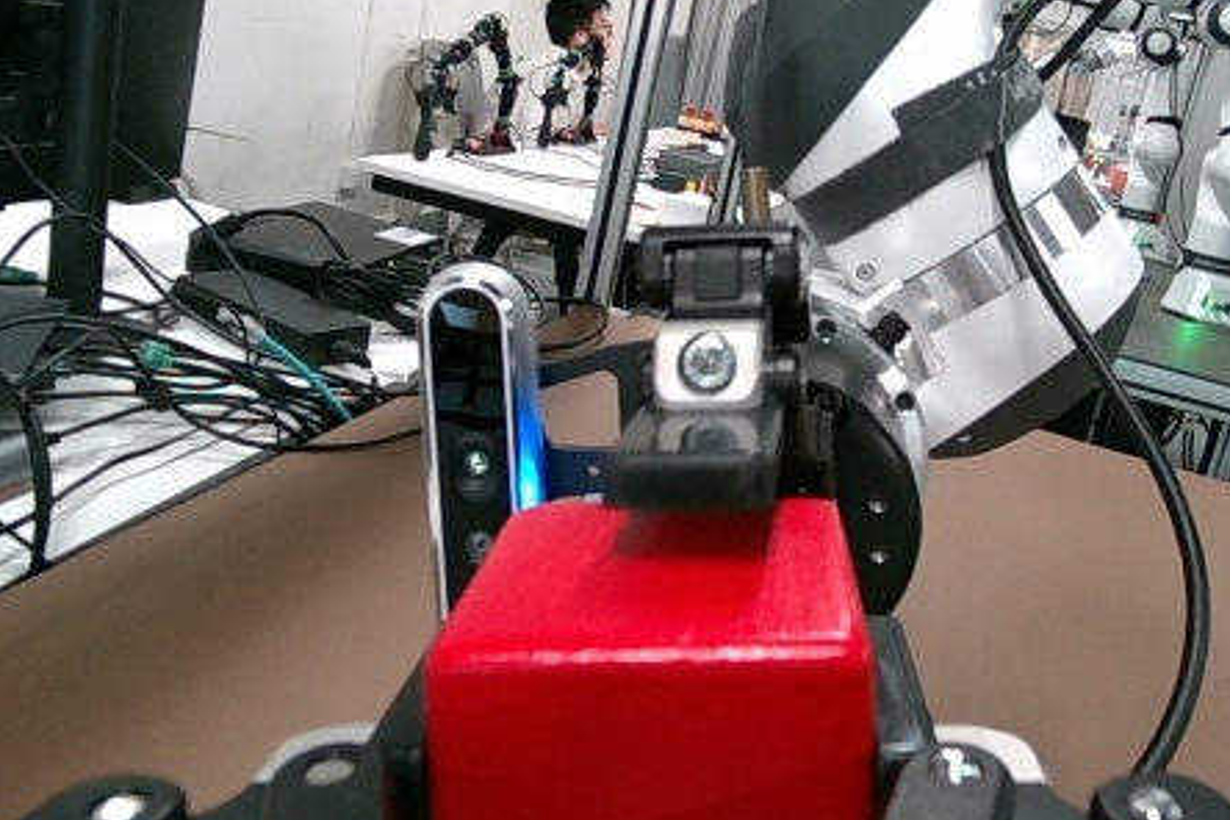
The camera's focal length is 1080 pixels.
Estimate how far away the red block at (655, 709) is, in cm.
10.9
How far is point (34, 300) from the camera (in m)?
0.816
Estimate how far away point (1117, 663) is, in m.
0.756
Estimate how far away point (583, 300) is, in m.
1.382
